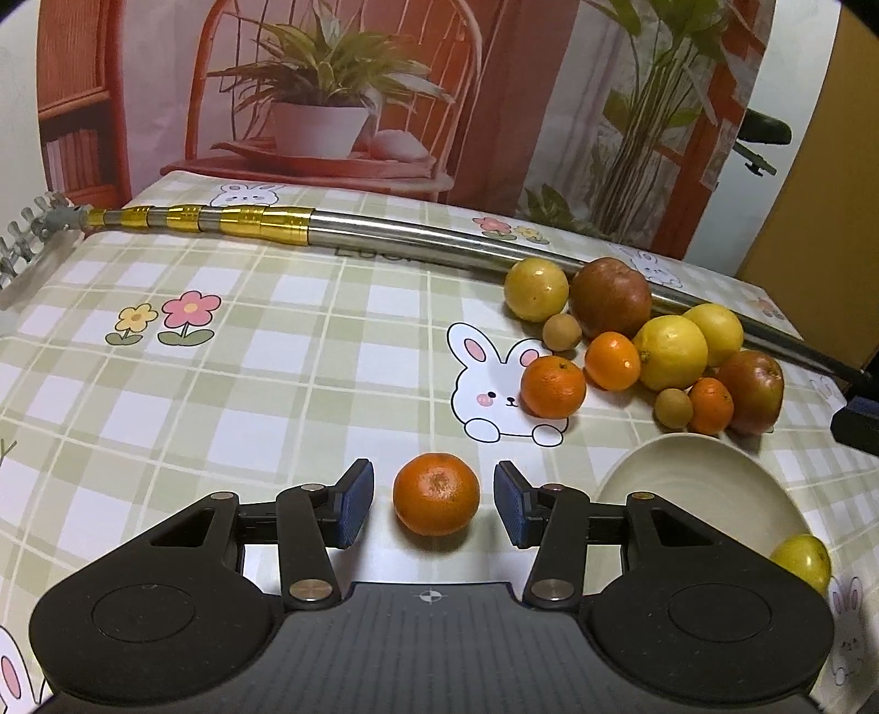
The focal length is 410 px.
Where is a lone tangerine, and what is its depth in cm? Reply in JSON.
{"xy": [435, 493], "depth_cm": 14.8}
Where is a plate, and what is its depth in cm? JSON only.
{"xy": [709, 483], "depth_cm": 19.0}
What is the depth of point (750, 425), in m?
0.218
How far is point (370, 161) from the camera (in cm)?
52.6
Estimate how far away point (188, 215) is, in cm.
27.2
